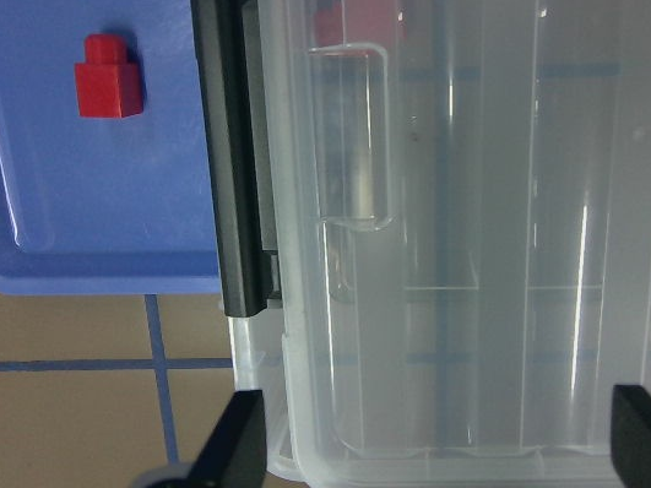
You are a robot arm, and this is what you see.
the depth move for the block at pixel (109, 77) to reach the bar, relative to the camera, is closer
In the image, the block at pixel (109, 77) is, relative to the bar, on the left.
